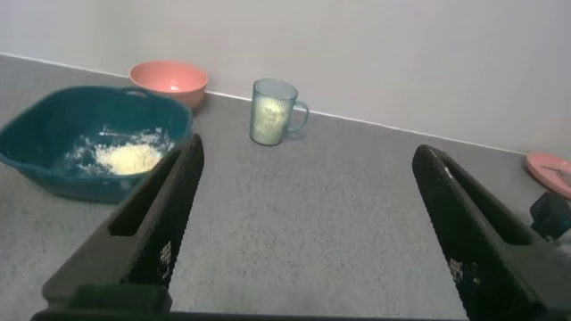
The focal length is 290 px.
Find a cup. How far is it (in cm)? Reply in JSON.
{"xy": [272, 123], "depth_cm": 54.7}
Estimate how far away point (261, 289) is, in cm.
34.9
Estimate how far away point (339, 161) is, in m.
0.592
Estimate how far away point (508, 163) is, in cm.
75.0
